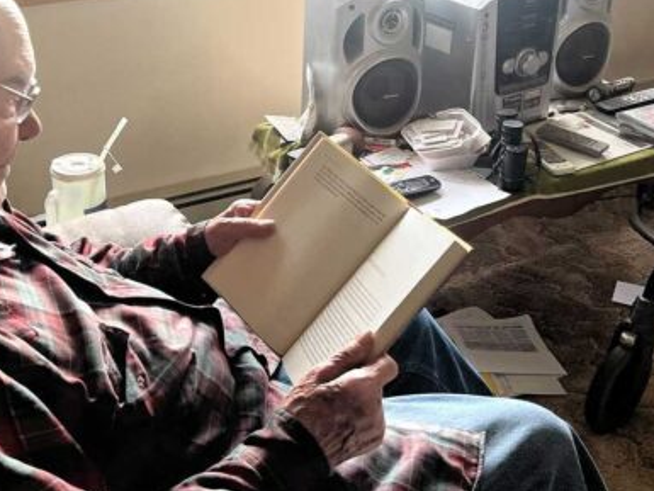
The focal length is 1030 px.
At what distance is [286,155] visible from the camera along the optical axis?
223cm

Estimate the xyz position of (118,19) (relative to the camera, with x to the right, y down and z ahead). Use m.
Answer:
(-0.49, -0.53, 2.37)

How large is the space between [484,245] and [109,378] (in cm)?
184

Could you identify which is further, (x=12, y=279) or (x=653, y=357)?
(x=653, y=357)

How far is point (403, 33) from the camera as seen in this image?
220cm

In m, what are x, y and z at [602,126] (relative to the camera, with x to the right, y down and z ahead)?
(0.60, -0.26, 2.32)

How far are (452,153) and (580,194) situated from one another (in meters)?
0.27

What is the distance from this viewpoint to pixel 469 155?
83.5 inches

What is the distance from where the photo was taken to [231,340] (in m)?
1.40

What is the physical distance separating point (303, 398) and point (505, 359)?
1.25 metres

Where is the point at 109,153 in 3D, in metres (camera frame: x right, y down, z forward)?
(-0.53, -0.23, 2.50)

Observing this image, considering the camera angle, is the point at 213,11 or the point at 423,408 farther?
the point at 213,11

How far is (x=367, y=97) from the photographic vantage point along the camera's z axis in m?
2.21

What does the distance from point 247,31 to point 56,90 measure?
51 cm

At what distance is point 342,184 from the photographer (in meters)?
1.37

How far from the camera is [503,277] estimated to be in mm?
2675

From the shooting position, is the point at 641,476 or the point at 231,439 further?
the point at 641,476

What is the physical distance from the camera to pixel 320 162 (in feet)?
4.58

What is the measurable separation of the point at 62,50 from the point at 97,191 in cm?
47

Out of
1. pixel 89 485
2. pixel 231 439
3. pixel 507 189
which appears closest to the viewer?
pixel 89 485

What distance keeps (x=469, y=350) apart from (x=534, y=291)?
0.39 m

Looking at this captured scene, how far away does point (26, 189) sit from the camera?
2428 millimetres

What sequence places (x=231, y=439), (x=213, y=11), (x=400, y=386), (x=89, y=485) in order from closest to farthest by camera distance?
(x=89, y=485) → (x=231, y=439) → (x=400, y=386) → (x=213, y=11)
